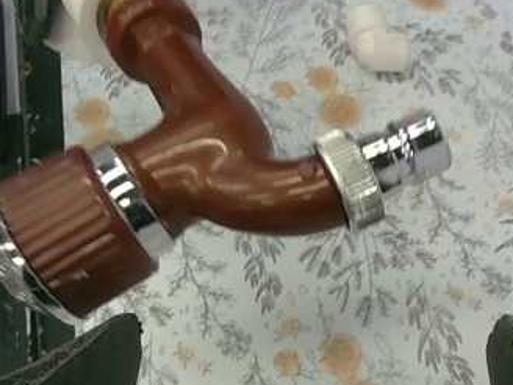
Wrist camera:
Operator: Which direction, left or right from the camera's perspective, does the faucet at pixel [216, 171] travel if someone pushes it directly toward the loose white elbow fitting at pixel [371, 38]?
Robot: right
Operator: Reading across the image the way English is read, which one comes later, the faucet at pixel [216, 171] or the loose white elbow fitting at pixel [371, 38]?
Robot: the loose white elbow fitting
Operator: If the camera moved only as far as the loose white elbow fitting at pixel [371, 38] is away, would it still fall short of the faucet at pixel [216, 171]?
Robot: no
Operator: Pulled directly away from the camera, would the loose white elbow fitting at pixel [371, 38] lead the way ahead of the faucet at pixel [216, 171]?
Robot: yes
